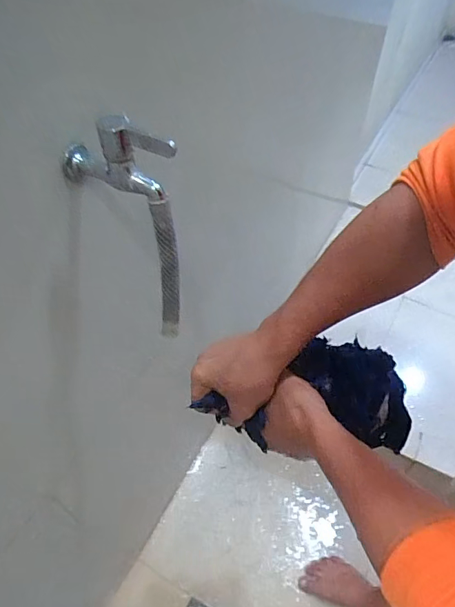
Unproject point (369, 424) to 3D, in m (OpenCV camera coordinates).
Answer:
(0.169, 0.144, 0.519)

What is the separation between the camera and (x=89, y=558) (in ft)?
3.475

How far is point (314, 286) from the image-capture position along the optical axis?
0.431m

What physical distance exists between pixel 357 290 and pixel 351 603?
945 mm

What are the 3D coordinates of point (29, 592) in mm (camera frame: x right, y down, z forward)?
(-457, 665, 1007)

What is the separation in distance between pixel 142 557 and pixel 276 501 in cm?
36.7

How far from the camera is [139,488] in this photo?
1.116m

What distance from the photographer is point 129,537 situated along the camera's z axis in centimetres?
109.9

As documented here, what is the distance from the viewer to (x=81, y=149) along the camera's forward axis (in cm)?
43.6

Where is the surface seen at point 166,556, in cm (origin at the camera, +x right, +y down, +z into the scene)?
(-15.2, 62.8, 108.7)

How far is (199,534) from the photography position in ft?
3.661

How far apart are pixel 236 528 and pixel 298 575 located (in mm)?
181

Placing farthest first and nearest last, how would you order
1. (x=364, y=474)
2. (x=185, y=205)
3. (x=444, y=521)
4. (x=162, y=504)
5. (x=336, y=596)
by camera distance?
(x=185, y=205)
(x=162, y=504)
(x=336, y=596)
(x=364, y=474)
(x=444, y=521)

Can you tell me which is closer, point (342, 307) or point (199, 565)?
point (342, 307)

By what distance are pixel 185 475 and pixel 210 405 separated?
30.26 inches

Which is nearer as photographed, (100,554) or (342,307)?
(342,307)

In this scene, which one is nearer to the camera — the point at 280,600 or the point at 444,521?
the point at 444,521

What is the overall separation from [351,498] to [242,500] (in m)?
0.888

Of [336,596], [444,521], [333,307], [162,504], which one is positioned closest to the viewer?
[444,521]

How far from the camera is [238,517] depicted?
1.143m

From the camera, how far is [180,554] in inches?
42.87

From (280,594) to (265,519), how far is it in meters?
0.166

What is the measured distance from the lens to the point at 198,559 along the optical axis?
108.5cm
